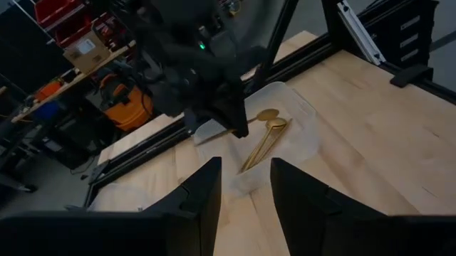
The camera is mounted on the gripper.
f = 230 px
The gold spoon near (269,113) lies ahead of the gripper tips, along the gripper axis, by 38.2 cm.
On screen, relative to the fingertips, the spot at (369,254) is lower.
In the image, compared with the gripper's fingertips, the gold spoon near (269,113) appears higher.
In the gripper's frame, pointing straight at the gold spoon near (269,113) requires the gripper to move down.
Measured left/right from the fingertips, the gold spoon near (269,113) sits 7.5 cm right.
